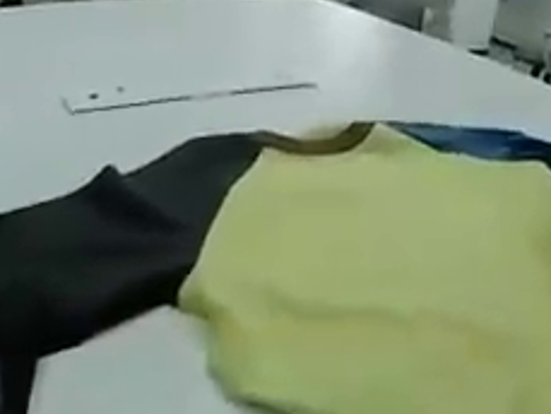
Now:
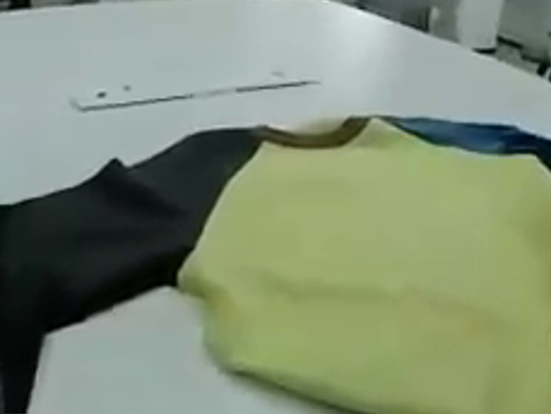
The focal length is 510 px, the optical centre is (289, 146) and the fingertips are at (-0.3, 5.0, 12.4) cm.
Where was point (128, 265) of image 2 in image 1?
[126, 284]
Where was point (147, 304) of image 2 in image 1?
[147, 325]
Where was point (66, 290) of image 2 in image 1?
[59, 310]
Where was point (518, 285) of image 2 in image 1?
[532, 300]
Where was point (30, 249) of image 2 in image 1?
[19, 262]
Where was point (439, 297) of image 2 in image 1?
[452, 318]
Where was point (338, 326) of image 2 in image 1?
[349, 348]
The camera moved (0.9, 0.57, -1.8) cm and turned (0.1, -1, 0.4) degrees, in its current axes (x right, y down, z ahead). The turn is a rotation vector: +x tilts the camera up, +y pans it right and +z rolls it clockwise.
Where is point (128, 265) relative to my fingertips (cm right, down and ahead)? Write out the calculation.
Match in image 1: (126, 284)
Lens distortion: large, but it has little effect on this depth
Corrected for the turn = (126, 284) rotated by (-0.1, 1, -0.4) degrees = (137, 285)
Disparity in y = 285 − 265 = 20 px
Pixels from centre = 285 − 146 = 139 px
Depth = (focal length × move down − pixels from centre × move ahead) ÷ disparity = (510 × 0.57 − 139 × (-1.8)) ÷ 20 = (290.7 − (-250.2)) ÷ 20 = 540.9 ÷ 20 = 27.0 cm
Right of the camera ≈ -9.1 cm
Down from the camera ≈ 6.7 cm
Offset = (right, down, depth) − fingertips = (-9.1, 6.7, 27.0) − (-0.3, 5.0, 12.4) = (-8.8, 1.7, 14.6) cm
Is that point where the fingertips would close? no
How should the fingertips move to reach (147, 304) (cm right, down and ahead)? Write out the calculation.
Match in image 1: (147, 325)
Lens distortion: too large to triangulate
Depth ≈ 25.4 cm
Right of the camera ≈ -7.5 cm
Down from the camera ≈ 8.4 cm
Offset = (right, down, depth) − fingertips = (-7.5, 8.4, 25.4) − (-0.3, 5.0, 12.4) = (-7.2, 3.4, 13.0) cm
Is that point where the fingertips would close? no
